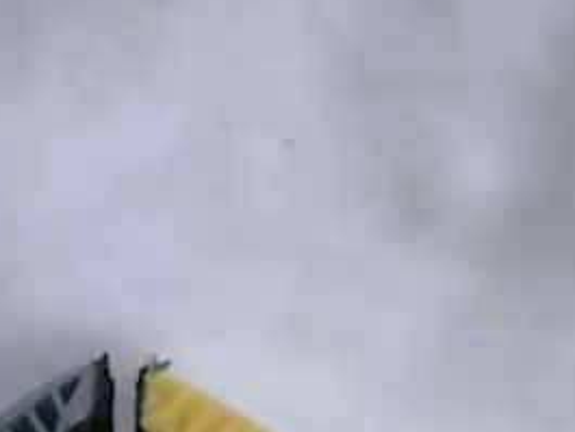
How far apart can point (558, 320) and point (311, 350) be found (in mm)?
38

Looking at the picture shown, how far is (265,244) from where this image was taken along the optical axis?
0.150 metres

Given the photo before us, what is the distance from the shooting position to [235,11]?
141mm

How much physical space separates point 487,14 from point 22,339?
0.085 metres

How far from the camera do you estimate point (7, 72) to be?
0.143 meters

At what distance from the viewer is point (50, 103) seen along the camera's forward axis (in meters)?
0.144

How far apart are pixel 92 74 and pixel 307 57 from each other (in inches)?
1.24

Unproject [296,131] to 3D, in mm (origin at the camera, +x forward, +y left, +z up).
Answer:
(146, -1, 12)

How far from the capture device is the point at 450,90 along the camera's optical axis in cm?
14.6

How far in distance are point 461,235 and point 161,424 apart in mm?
55

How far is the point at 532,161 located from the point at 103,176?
64mm

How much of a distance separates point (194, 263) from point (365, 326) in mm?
28

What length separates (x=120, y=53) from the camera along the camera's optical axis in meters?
0.142

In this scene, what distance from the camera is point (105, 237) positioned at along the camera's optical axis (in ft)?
0.489

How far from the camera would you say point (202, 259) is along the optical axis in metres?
0.150

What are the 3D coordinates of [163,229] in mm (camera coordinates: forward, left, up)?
(149, 19, -2)

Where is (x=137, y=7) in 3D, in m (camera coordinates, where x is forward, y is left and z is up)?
(0.141, 0.021, 0.030)

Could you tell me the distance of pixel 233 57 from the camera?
14.3cm
